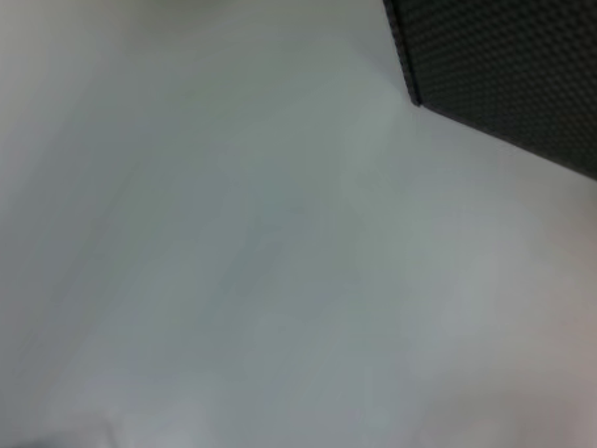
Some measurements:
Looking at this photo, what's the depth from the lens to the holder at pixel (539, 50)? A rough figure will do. 15 centimeters
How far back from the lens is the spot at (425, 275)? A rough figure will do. 22 centimeters
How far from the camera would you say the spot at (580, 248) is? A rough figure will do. 21 centimeters
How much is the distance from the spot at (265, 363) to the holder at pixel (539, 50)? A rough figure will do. 11 centimeters
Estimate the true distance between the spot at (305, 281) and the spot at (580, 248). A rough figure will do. 7 centimeters
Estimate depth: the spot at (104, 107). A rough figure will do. 25 centimeters
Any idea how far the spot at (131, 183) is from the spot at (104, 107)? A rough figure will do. 3 centimeters
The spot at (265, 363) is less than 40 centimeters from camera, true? yes
